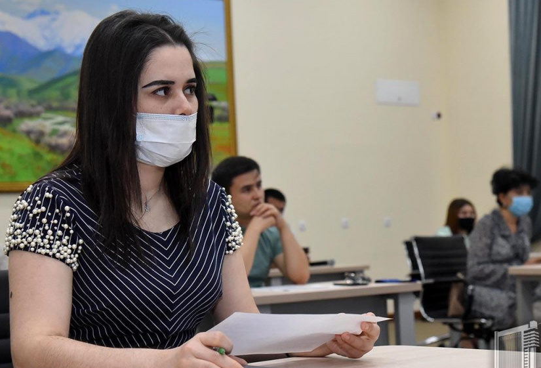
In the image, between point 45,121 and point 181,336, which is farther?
point 45,121

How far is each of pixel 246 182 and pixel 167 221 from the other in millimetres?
2387

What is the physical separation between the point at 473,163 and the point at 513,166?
628 mm

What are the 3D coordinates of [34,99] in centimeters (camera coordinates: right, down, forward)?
(-185, -66, 610)

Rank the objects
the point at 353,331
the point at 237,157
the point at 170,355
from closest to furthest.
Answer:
1. the point at 170,355
2. the point at 353,331
3. the point at 237,157

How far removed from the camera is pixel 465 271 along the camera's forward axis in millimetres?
5400

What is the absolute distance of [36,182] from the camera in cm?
143

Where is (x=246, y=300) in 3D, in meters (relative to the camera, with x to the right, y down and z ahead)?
(-0.05, 0.24, 1.61)

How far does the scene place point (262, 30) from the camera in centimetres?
739

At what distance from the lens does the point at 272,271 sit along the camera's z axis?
509 cm

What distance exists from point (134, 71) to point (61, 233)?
1.07 ft

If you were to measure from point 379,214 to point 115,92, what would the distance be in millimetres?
6674

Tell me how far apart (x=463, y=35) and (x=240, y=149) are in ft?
9.73

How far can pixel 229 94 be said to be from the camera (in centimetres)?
703

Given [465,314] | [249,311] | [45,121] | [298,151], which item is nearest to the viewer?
[249,311]

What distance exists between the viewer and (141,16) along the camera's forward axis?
1.53 metres

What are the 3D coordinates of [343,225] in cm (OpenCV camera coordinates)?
(72, 41, 770)

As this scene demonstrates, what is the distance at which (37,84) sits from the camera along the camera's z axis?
614 cm

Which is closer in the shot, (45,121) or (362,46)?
(45,121)

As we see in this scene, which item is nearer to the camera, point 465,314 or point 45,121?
point 465,314

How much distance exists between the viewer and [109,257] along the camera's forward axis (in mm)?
1397

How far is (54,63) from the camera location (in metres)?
6.23

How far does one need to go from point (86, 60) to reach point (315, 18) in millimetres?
6474
